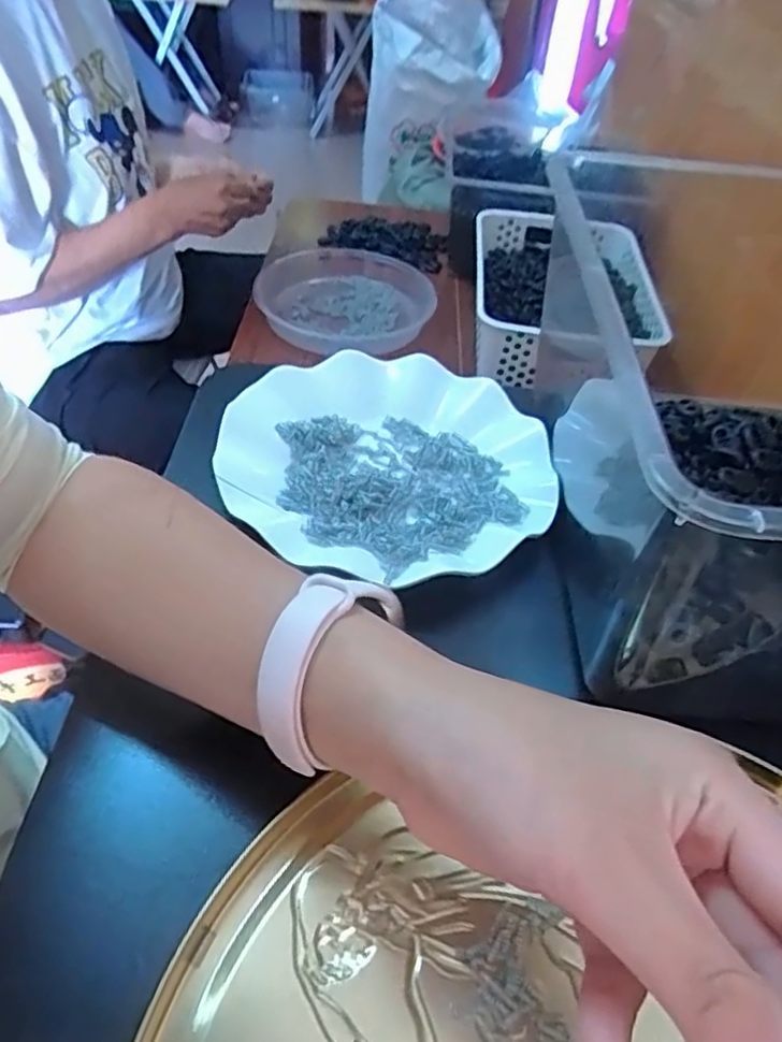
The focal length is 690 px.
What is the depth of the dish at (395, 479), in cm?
39.7
